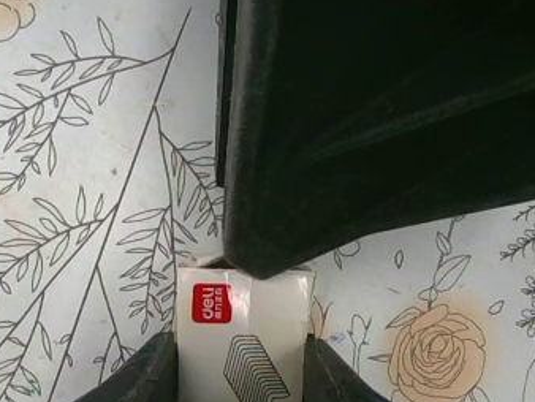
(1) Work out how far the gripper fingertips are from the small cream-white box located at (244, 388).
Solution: 0.016 meters
